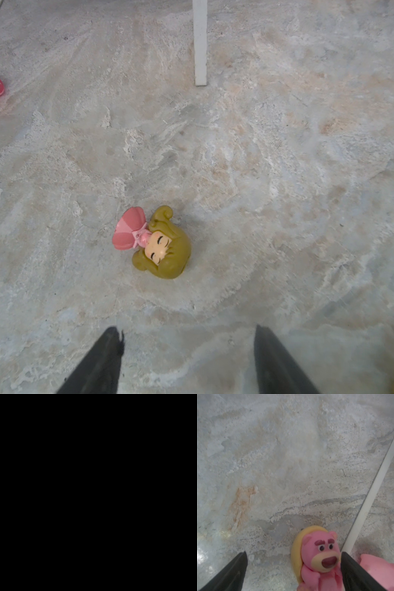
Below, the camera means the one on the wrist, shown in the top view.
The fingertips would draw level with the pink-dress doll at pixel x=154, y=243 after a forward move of 81mm.
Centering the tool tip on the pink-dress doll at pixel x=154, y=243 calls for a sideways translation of 21mm to the left.
